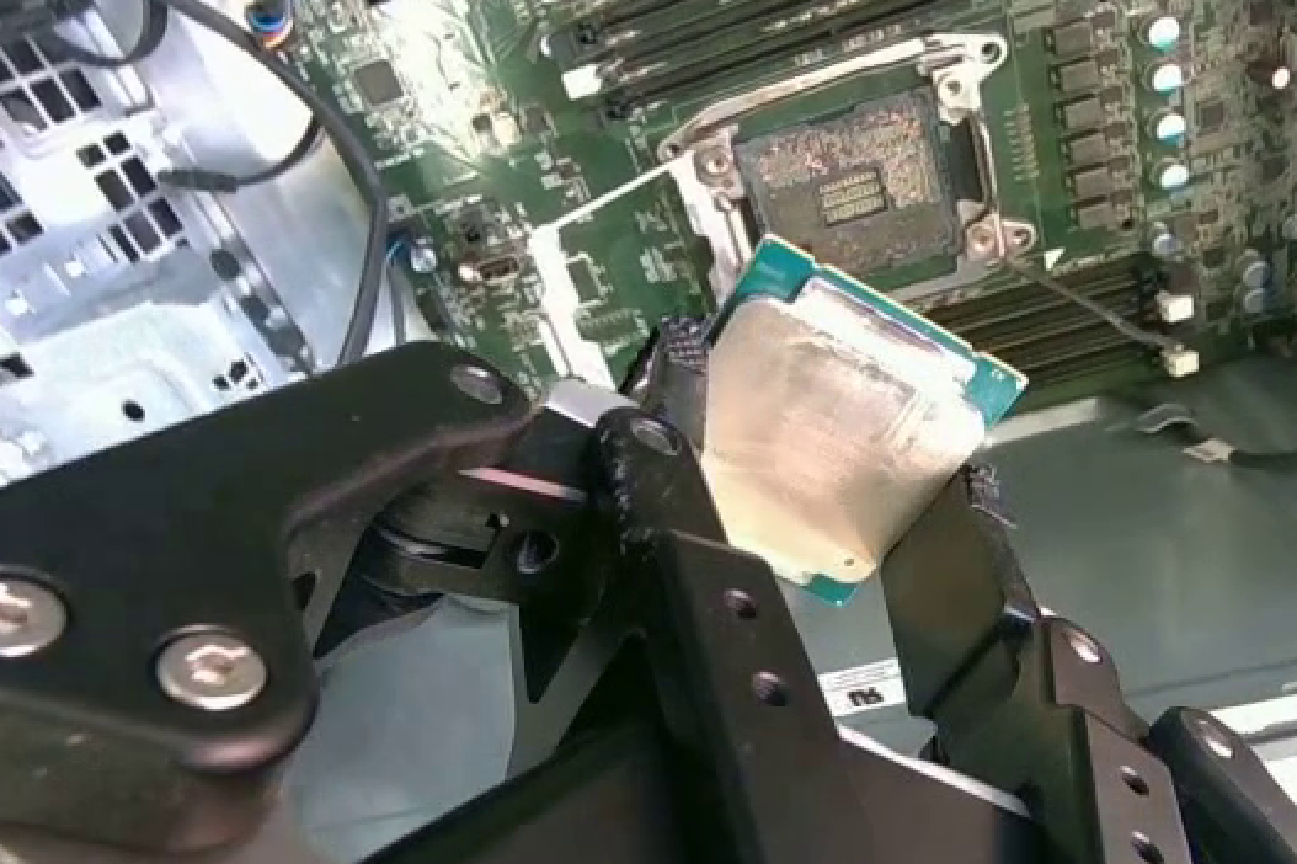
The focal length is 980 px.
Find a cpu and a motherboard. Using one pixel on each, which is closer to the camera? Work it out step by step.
Cpu: at (835, 444), depth ≈ 14.6 cm
Motherboard: at (1064, 230), depth ≈ 30.0 cm
Compare the depths: 14.6 < 30.0
Closer to the camera: cpu
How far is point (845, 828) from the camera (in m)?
0.069
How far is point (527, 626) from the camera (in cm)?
10.8
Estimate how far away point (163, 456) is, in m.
0.074
